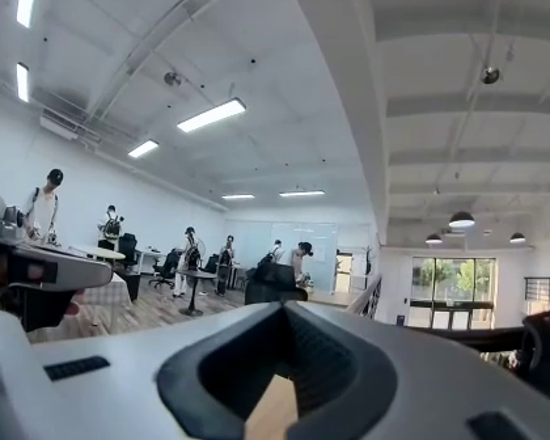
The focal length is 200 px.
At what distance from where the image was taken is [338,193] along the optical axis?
5.429m

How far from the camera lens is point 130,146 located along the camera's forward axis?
4.222m

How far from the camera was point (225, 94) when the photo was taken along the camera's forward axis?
2.824m

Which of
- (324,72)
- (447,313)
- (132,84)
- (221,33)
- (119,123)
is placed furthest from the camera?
(447,313)

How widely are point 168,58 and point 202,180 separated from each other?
4263 mm

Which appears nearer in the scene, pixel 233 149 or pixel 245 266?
pixel 233 149

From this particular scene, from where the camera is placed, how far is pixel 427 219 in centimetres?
552.0

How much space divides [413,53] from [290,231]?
484.6 centimetres

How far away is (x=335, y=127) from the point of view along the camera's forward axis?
331.3cm

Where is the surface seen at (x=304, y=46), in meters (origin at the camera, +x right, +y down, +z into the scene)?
(0.334, -2.083, 1.844)

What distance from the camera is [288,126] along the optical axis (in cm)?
349.5

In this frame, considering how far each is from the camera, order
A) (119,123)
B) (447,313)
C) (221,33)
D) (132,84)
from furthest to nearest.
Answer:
(447,313), (119,123), (132,84), (221,33)

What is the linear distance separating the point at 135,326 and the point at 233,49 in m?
3.789

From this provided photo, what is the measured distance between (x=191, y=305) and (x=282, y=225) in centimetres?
331.9

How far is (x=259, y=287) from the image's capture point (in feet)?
5.056

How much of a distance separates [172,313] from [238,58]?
3945 millimetres

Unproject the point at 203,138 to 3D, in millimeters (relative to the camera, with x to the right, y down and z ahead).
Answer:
(-1665, -1868, 4183)

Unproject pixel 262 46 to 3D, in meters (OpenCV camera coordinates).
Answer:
(-0.180, -2.128, 1.908)

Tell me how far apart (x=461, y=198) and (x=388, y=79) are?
14.453 feet

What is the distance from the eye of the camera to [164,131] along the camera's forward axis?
394.3cm

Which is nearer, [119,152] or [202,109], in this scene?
[202,109]

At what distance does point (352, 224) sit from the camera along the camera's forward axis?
205.50 inches

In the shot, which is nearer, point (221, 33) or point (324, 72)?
point (221, 33)
